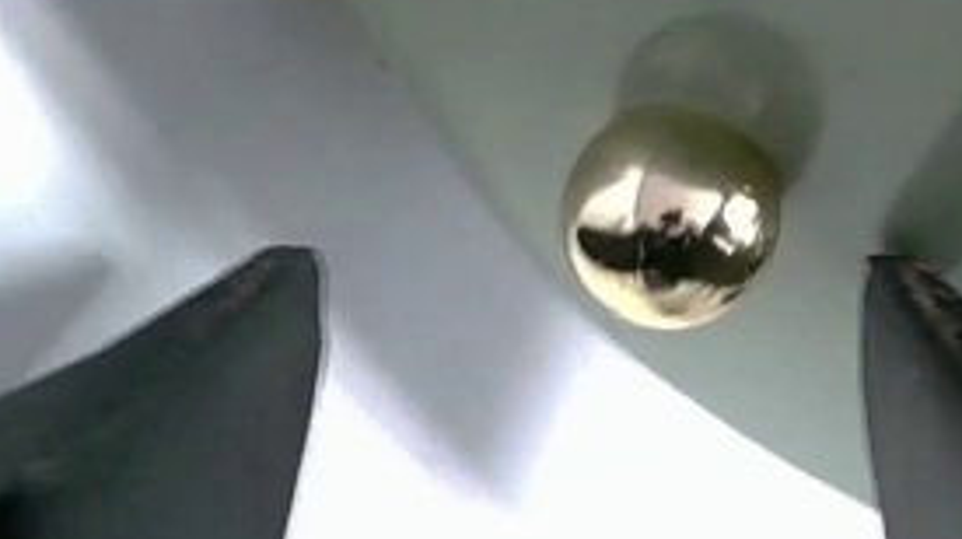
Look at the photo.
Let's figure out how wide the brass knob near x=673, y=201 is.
1 in
